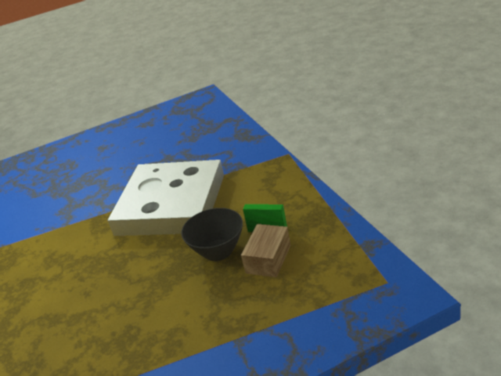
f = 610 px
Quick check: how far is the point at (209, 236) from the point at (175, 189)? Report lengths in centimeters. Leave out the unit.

11.0

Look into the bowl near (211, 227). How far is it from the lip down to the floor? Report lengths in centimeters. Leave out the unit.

3.9

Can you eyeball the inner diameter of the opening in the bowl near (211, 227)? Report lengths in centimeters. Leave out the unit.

7.9

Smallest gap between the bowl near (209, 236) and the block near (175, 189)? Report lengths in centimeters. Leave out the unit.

1.1

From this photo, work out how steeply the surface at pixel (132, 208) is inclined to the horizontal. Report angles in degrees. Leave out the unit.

0

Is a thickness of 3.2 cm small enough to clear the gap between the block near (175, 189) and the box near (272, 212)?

yes

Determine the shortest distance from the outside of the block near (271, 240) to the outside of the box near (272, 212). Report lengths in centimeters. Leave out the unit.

1.9

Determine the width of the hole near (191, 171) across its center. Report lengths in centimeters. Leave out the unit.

2.5

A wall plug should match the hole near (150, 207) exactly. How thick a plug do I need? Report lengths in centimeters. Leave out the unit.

2.7

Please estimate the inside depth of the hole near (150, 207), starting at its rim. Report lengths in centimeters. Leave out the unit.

1.4

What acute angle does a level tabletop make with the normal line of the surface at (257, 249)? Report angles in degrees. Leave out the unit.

90

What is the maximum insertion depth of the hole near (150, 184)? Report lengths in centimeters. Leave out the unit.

0.4

